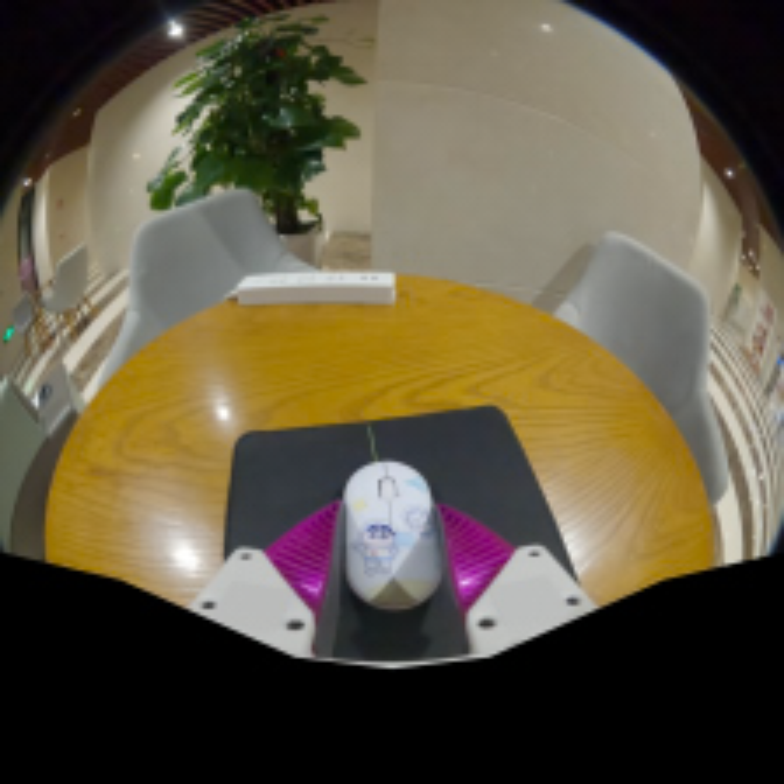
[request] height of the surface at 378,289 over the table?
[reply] 2.1 cm
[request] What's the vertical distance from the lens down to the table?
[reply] 21.3 cm
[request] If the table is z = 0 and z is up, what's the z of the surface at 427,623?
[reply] 0.0 cm
